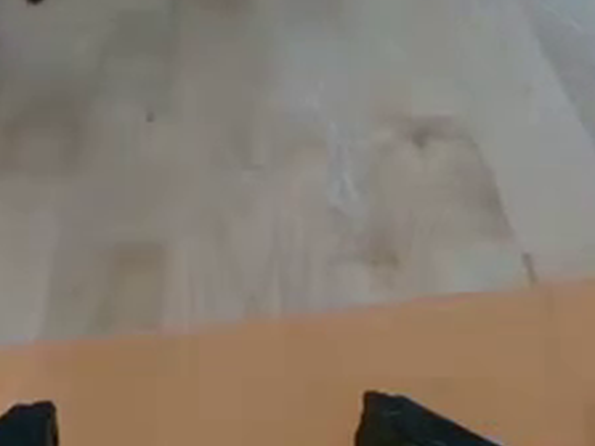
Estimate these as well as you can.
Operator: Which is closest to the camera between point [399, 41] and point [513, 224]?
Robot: point [513, 224]
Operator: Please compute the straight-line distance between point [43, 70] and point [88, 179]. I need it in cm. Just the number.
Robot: 11.0
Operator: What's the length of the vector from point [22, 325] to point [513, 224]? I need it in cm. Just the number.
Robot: 20.3
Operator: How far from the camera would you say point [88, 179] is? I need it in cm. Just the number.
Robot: 39.9
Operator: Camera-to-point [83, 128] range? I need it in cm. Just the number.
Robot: 43.1
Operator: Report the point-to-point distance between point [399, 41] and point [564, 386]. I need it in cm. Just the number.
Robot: 26.4
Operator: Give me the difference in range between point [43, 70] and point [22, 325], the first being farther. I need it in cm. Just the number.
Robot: 14.9
